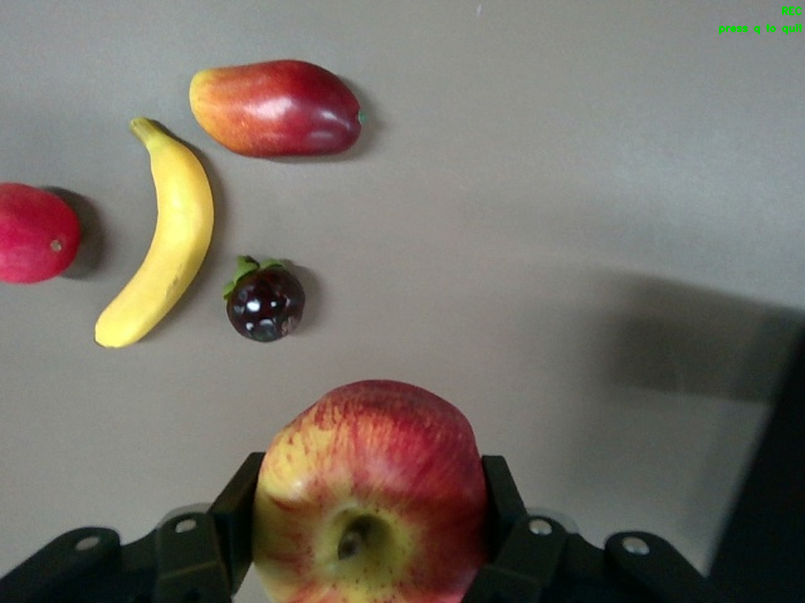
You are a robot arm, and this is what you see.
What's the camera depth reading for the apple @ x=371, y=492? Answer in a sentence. By my estimate, the apple @ x=371, y=492 is 5.0 inches from the camera.
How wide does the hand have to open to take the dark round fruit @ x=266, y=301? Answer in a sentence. The span of the dark round fruit @ x=266, y=301 from edge to edge is 2.4 inches.
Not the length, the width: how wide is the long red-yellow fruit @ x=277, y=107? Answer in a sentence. The width of the long red-yellow fruit @ x=277, y=107 is 2.4 inches.
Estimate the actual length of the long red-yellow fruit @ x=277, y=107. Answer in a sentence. The object referred to as the long red-yellow fruit @ x=277, y=107 is roughly 4.5 inches long.
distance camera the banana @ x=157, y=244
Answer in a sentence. Along the camera's viewing axis, the banana @ x=157, y=244 is 14.6 inches out.
